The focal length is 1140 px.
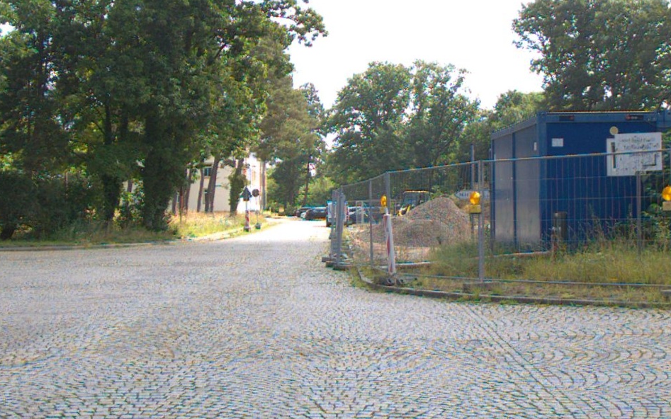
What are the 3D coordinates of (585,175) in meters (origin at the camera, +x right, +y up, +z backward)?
(4.82, 0.62, -22.07)

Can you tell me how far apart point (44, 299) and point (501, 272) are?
818cm

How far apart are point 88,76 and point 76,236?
12226 millimetres

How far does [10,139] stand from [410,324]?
4091cm

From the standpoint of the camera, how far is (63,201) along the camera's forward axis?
2071 inches

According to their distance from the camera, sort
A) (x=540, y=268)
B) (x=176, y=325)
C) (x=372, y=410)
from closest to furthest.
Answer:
(x=372, y=410), (x=176, y=325), (x=540, y=268)

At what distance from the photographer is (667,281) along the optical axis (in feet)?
52.1

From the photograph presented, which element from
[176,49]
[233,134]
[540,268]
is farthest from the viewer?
[233,134]

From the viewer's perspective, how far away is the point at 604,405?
8.84 meters

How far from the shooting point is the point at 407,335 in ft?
43.3

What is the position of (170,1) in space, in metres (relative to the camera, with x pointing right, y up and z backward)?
(-7.13, 8.57, -49.22)

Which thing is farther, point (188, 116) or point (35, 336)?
point (188, 116)

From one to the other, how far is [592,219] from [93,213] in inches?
1478

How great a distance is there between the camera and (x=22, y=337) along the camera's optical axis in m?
13.0

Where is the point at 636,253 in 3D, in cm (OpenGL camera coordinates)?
(479, -66, -1823)

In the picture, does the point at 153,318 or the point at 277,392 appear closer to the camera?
the point at 277,392

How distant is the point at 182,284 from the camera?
883 inches

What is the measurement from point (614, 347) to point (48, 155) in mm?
43332

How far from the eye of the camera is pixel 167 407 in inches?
340

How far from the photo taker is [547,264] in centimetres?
1950

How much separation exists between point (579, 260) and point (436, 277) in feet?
12.5

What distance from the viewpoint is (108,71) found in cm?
4998

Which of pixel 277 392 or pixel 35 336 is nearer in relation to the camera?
pixel 277 392
